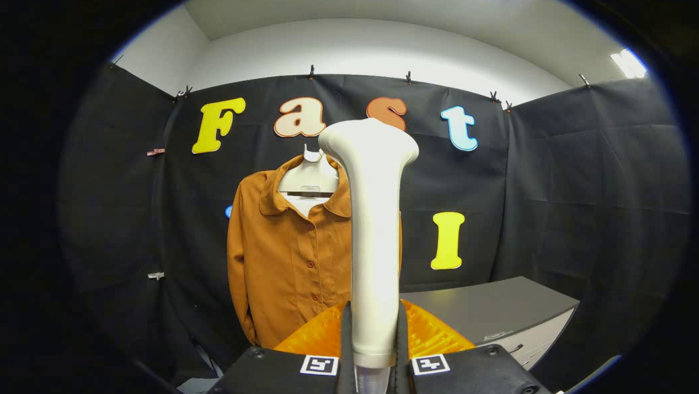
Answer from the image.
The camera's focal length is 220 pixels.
- Tell me how far it is between the garment steamer located at <371, 227> and the surface at <297, 322>. [millimetres] Leave out the unit.
= 508
- Please estimate how far the surface at <242, 332> lies from the surface at <511, 109>. [millimetres] Leave out the unit.
= 2063
- camera to the garment steamer located at <371, 227> distance pls
[millimetres] Leave out the unit.
= 122
- What's the distance from my viewpoint to the surface at <309, 154> in millimetres? Leave out the unit.
= 528
- Say whether the surface at <511, 109> is located less than 430 millimetres from the camera that shot this.
= No
